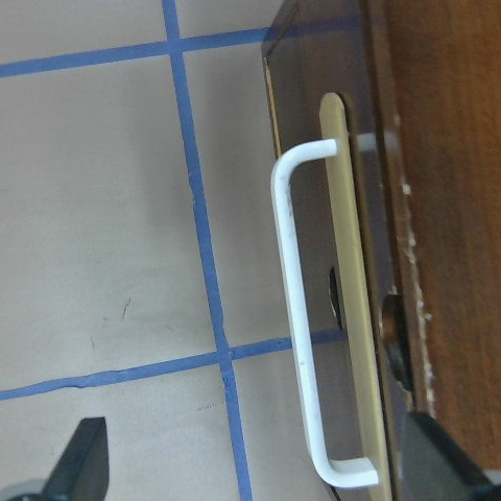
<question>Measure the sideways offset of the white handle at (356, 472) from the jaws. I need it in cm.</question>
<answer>right by 5.5 centimetres</answer>
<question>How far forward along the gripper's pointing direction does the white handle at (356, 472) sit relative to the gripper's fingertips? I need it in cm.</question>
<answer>6.6 centimetres</answer>
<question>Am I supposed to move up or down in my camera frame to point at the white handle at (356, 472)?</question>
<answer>down</answer>
